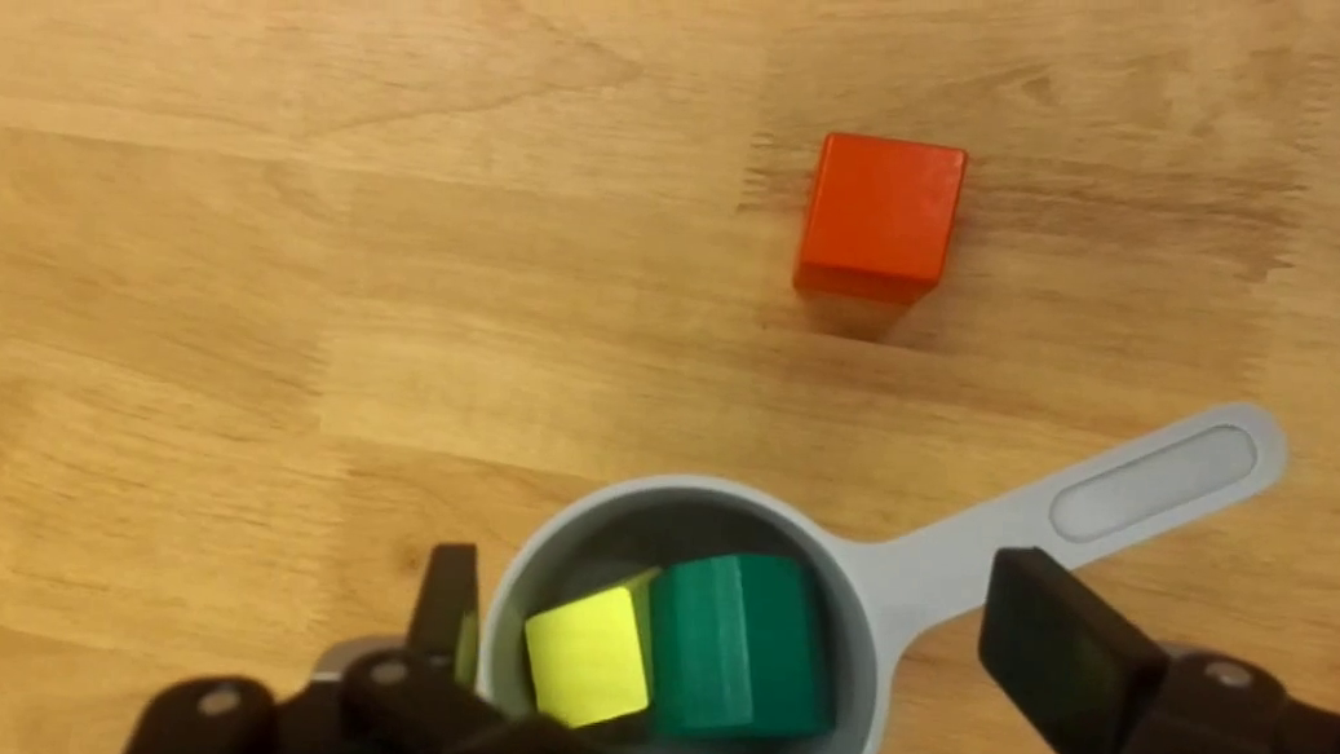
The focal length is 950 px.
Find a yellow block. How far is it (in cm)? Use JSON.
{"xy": [591, 634], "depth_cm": 22.5}
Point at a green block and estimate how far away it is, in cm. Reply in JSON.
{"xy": [739, 673], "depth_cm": 20.6}
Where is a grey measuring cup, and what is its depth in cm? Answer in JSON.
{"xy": [901, 585], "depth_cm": 19.3}
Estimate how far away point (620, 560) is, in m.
0.24
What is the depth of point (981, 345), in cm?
24.7
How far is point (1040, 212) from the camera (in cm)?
24.4
